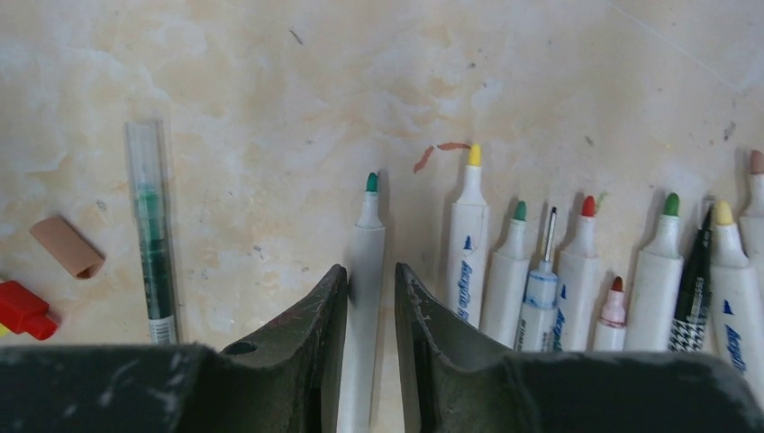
### Length of the brown cap at (66,246) (longest side) (millimetres)? No need to be exact.
about 32 mm

### the depth at the brown cap at (66,246) (millimetres)? No need to be exact.
about 169 mm

### What is the distance between the camera and the red cap at (22,308) (millimetres)? No need to be exact.
about 178 mm

### distance from the red cap at (22,308) to the brown cap at (66,246) (millimetres)? No need to be exact.
about 40 mm

